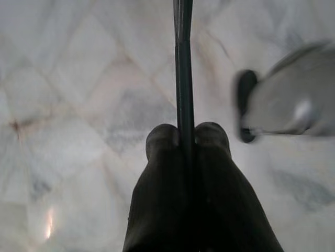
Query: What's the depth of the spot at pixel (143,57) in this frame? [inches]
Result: The depth is 22.7 inches.
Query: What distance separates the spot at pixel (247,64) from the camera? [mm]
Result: It's roughly 544 millimetres from the lens.
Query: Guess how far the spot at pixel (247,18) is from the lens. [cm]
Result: About 51.4 centimetres from the camera.
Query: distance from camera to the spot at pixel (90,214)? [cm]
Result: 72.0 centimetres or so.
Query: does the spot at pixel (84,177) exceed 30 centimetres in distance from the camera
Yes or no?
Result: yes
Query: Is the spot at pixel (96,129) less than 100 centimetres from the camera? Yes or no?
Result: yes
